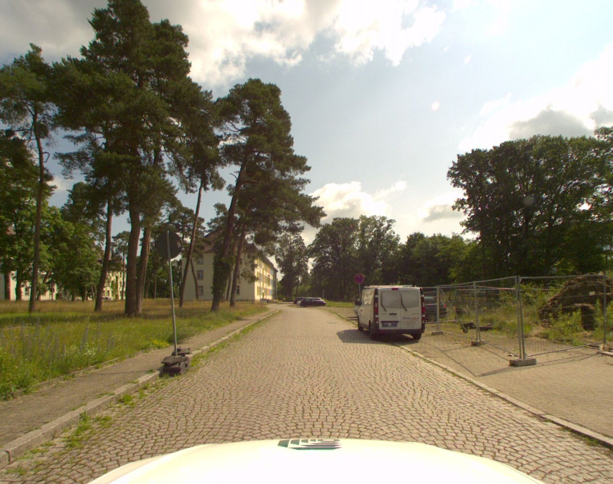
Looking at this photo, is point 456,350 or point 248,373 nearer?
point 248,373

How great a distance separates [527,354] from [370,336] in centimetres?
575

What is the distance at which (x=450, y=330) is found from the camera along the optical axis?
618 inches

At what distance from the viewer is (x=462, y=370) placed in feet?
24.7

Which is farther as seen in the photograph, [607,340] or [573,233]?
[573,233]

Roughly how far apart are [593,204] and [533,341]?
217 feet

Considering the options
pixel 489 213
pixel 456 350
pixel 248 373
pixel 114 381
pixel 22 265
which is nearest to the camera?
pixel 114 381

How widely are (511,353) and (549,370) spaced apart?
227 cm

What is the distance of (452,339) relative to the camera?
485 inches

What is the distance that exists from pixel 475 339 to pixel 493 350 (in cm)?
141

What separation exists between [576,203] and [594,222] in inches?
156

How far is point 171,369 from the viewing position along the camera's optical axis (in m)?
7.28

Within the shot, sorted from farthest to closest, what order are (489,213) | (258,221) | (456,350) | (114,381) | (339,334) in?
(489,213), (258,221), (339,334), (456,350), (114,381)

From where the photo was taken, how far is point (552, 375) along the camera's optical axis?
682cm

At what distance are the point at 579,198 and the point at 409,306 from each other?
58840mm

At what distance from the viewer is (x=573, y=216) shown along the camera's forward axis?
57338 mm

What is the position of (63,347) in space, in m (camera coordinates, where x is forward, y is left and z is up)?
(6.65, 4.41, -1.90)

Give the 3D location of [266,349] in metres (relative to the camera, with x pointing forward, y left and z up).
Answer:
(10.41, 1.14, -3.02)

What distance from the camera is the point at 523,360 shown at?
8164mm

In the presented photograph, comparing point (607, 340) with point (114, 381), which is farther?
point (607, 340)

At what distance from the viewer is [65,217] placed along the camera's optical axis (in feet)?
189

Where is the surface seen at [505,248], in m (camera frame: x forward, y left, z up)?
(60.71, -31.43, -1.23)

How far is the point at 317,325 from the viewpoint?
18713mm
